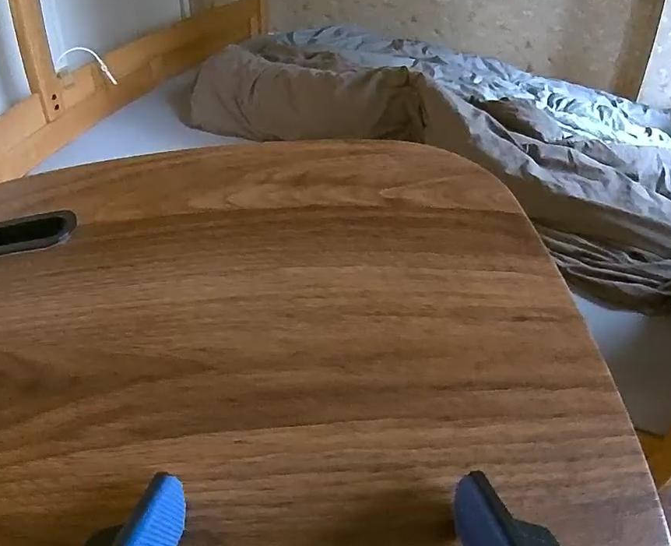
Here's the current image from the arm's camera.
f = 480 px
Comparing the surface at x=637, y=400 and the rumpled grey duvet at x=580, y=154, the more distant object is the rumpled grey duvet at x=580, y=154.
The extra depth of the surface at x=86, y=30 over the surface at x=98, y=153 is 40.5 centimetres.
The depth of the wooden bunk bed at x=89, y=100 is 112.4 centimetres.
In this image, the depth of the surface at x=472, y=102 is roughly 94.7 centimetres.
